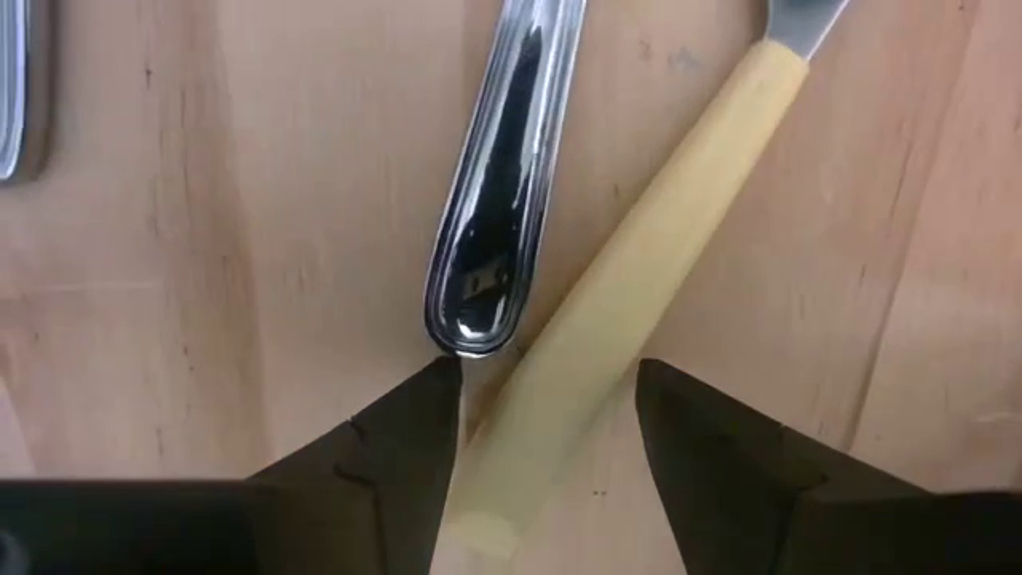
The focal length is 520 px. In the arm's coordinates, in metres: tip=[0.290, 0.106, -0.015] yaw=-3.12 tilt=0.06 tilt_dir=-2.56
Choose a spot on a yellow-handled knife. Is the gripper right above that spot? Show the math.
Yellow-handled knife: pixel (615, 296)
Going straight down, the gripper lands at: (556, 377)
Offset right in the picture ≈ 0.010 m
Offset up in the picture ≈ 0.020 m
Picture right, in the arm's axes = (cos(yaw), sin(yaw)) = (cos(-3.12), sin(-3.12)) = (-1.000, -0.022)
Picture up, in the arm's axes = (-sin(yaw), cos(yaw)) = (0.022, -1.000)
Move = offset right × picture right + offset up × picture up = 0.010 × (-1.000, -0.022) + 0.020 × (0.022, -1.000) = (-0.010, -0.020) m
New position = tip + move = (0.290, 0.106) + (-0.010, -0.020) = (0.280, 0.086) m
Length of the move = √((-0.010)² + (-0.020)²) = 0.022 m
Lined up (within 0.02 m)? 0.022 ≥ 0.02, so no
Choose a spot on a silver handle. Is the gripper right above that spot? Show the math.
Silver handle: pixel (499, 224)
Going straight down, the gripper lands at: (556, 377)
Offset right in the picture ≈ -0.012 m
Offset up in the picture ≈ 0.033 m
Picture right, in the arm's axes = (cos(yaw), sin(yaw)) = (cos(-3.12), sin(-3.12)) = (-1.000, -0.022)
Picture up, in the arm's axes = (-sin(yaw), cos(yaw)) = (0.022, -1.000)
Move = offset right × picture right + offset up × picture up = -0.012 × (-1.000, -0.022) + 0.033 × (0.022, -1.000) = (0.013, -0.033) m
New position = tip + move = (0.290, 0.106) + (0.013, -0.033) = (0.303, 0.073) m
Length of the move = √(0.013² + (-0.033)²) = 0.035 m
Lined up (within 0.02 m)? 0.035 ≥ 0.02, so no
